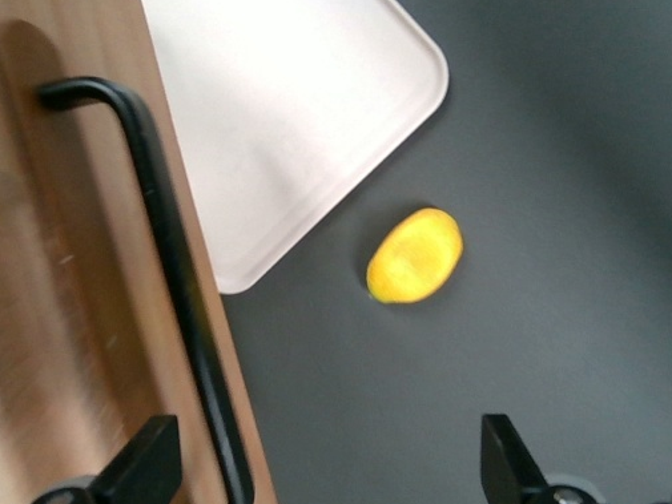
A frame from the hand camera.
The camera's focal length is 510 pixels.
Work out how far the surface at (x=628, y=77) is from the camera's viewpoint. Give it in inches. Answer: Depth: 14.7 inches.
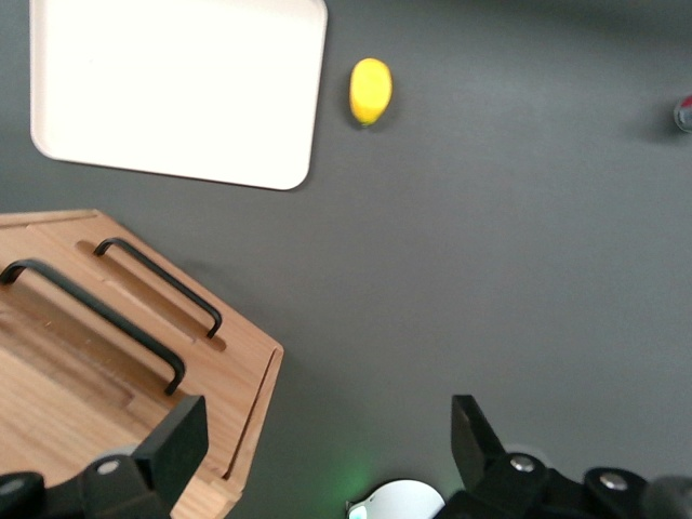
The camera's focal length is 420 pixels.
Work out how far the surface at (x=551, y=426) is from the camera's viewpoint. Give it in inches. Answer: Depth: 27.5 inches.
